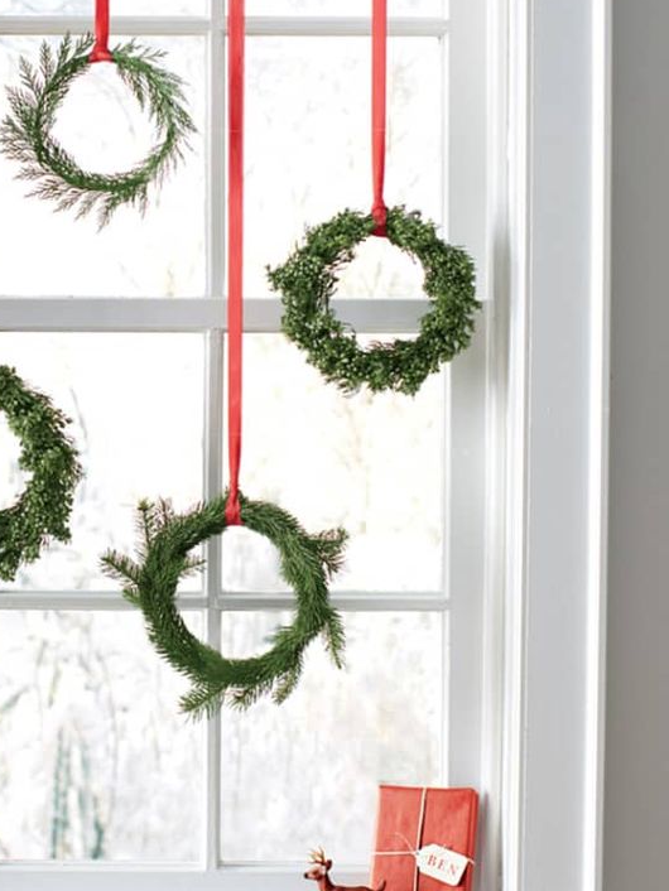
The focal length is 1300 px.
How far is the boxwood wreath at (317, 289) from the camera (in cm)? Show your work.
Edges: (267, 279), (475, 279)
True span ≈ 28.1 cm
Apparent span = 475 - 267 = 208 px
Depth = focal length × true span / apparent span = 1300 × 28.1 / 208 = 175.6 cm
